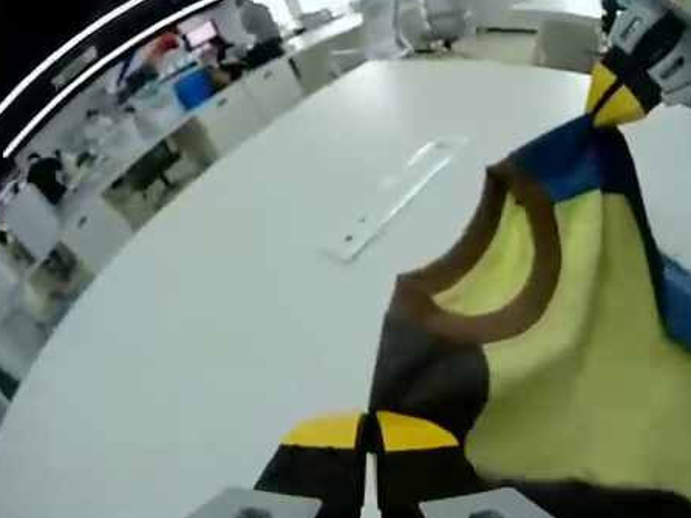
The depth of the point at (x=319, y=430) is 9.3 centimetres.
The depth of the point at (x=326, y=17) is 363.1 centimetres.
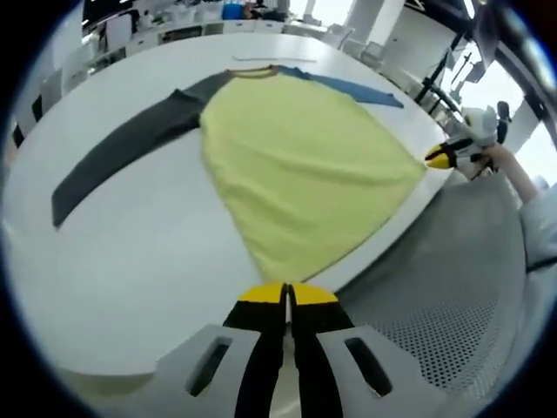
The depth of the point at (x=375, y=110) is 39.0 centimetres.
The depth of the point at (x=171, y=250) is 14.9 centimetres.
